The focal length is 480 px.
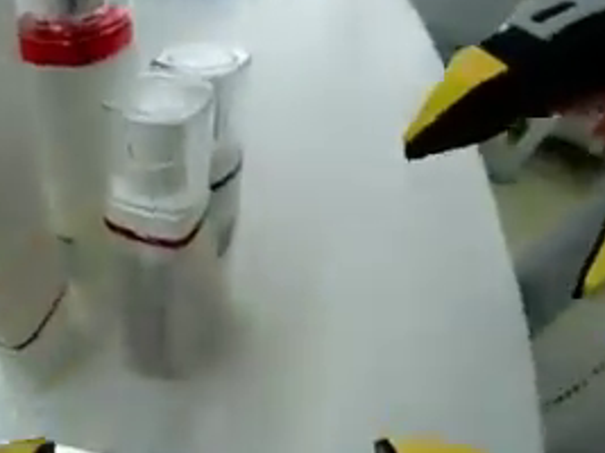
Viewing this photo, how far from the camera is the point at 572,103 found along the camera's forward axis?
163mm

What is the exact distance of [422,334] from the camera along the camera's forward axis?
238 mm

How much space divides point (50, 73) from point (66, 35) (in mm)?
14

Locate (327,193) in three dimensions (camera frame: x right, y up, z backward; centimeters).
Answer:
(1.7, 2.1, -31.3)

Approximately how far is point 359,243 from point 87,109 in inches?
7.03

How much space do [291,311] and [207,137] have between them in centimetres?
11.9

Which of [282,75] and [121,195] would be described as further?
[282,75]

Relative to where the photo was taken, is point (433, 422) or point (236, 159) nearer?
point (236, 159)

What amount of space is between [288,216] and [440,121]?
0.513 feet

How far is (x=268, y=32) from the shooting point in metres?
0.547

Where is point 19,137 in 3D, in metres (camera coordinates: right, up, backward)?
(-0.082, 0.028, -0.122)

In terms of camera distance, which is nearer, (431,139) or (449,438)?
(431,139)

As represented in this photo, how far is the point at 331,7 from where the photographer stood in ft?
2.293

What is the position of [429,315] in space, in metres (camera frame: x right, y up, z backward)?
(0.069, -0.047, -0.249)

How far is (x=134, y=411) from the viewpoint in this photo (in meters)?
0.174

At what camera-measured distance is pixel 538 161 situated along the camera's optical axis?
2.143m

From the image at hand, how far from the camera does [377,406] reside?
0.201 metres

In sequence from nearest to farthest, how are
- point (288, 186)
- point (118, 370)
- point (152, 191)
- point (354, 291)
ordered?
point (152, 191)
point (118, 370)
point (354, 291)
point (288, 186)

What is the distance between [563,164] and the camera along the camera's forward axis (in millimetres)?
2207

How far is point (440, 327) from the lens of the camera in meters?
0.244

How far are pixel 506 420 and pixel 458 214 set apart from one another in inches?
6.15

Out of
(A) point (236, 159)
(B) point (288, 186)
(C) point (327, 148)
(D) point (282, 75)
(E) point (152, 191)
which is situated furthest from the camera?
(D) point (282, 75)

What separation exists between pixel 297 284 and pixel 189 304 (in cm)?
8.5
